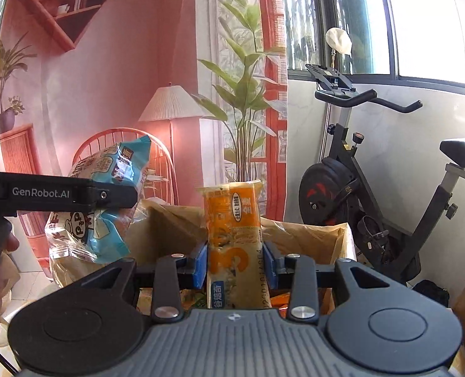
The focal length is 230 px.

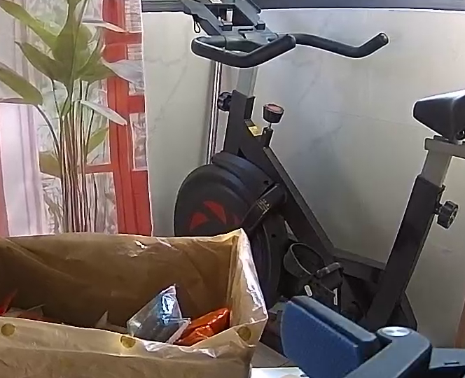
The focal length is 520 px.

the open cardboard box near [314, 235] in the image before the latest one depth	254 mm.
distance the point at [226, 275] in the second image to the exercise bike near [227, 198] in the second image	921 mm.
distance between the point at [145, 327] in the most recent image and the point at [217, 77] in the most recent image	1419 mm.
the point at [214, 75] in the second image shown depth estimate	1774 mm.
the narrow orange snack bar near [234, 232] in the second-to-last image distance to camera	132 mm.
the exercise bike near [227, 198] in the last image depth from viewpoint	1464 mm.
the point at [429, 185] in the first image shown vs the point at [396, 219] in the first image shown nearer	The point at [429, 185] in the first image shown.
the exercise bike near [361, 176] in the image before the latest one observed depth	908 mm.
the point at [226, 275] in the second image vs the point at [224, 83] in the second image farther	The point at [224, 83] in the second image.
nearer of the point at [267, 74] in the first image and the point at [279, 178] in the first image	The point at [267, 74] in the first image.
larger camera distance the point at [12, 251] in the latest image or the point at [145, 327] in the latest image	The point at [12, 251] in the latest image.
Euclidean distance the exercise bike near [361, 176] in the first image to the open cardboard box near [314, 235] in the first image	810 mm.
